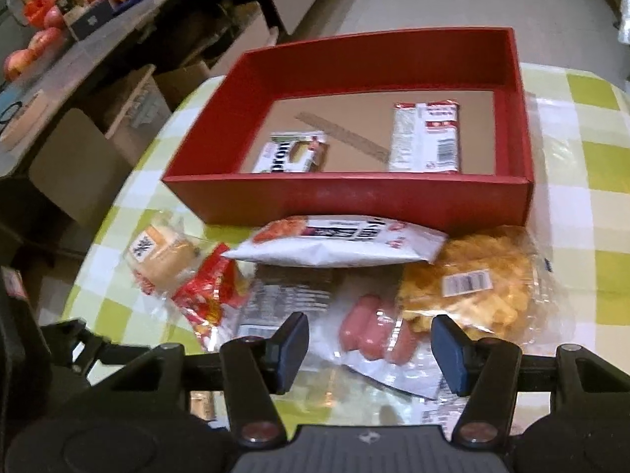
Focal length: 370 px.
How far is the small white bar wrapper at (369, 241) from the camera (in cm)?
24.4
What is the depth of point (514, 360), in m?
0.082
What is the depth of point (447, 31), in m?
0.302
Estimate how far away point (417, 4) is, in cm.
100.5
